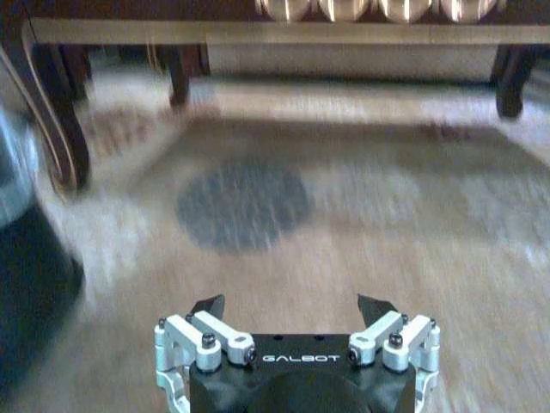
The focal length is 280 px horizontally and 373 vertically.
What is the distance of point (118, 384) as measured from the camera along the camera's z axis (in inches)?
16.11

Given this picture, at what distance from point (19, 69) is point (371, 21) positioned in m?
0.76

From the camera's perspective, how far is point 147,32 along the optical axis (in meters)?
0.59

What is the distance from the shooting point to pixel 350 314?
51.0 centimetres

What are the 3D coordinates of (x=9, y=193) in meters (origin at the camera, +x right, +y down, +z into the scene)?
(-0.274, -0.012, 0.279)

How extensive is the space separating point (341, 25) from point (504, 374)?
1.677 feet

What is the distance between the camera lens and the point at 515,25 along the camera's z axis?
1.642ft

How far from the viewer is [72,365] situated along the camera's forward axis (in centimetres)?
43.1

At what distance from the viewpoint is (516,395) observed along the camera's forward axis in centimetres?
39.8

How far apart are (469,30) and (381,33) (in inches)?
6.12

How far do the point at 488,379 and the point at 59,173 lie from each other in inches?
39.86

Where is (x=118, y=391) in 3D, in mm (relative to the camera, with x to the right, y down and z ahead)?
(-237, 200, 402)

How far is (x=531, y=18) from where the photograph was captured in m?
0.49

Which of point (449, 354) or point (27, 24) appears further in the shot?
point (27, 24)

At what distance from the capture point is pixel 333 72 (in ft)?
5.90

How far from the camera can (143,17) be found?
1.889 ft

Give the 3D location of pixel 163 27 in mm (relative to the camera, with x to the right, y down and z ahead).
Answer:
(-244, -284, 578)

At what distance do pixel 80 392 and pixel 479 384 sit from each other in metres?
0.58

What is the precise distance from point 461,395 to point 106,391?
1.692 feet
